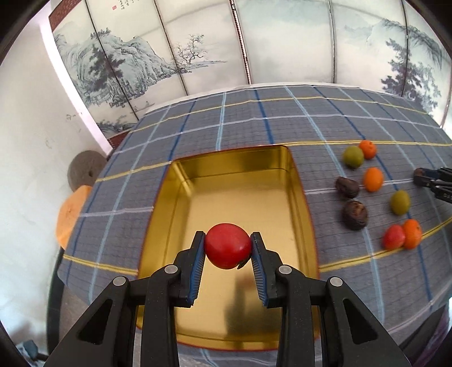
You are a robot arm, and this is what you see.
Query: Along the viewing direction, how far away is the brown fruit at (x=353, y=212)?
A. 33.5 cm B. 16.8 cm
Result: B.
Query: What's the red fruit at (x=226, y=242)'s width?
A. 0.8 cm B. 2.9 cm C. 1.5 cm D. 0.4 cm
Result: B.
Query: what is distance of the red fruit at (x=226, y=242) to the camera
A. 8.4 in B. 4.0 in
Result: B.
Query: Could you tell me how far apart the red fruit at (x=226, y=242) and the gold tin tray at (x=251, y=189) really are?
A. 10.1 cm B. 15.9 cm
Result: B.
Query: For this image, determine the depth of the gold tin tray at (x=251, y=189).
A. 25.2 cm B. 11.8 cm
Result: A.
